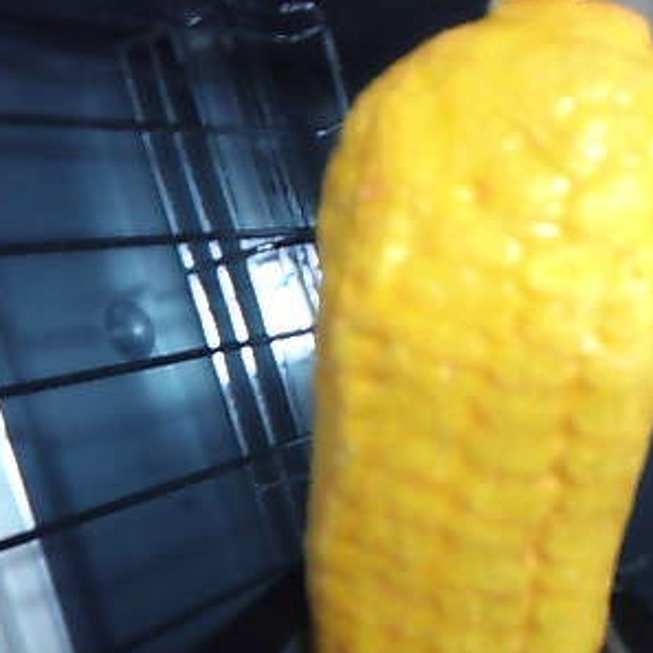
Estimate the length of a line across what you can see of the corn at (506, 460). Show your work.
Physical size: about 3.1 cm
Edge pixels: (312, 452), (642, 467)
Size in the image = sqrt((642 - 312)^2 + (467 - 452)^2) = 330 px
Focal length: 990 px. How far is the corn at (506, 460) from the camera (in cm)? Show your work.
Depth = focal length * physical size / size in the image = 990 * 3.1 / 330 = 9.3 cm
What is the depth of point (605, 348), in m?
0.09
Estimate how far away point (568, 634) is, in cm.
9.5
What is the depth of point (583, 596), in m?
0.10
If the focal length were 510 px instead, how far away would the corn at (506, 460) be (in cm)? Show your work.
Depth = focal length * physical size / size in the image = 510 * 3.1 / 330 = 4.8 cm
